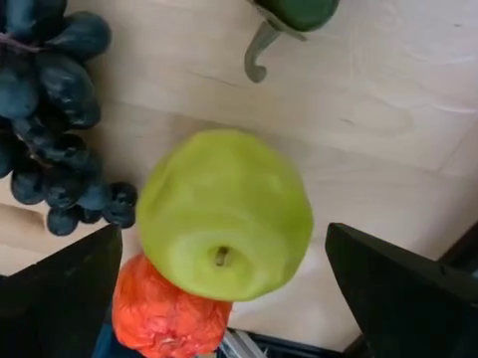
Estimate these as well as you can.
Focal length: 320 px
the depth move for the grapes at pixel 23,90 to reach the tomato at pixel 172,313, relative to the camera, is farther
Horizontally, the tomato at pixel 172,313 falls on this side of the gripper in the photo: left
In this photo, the way the grapes at pixel 23,90 must go, left or right, to reach the tomato at pixel 172,313 is right.
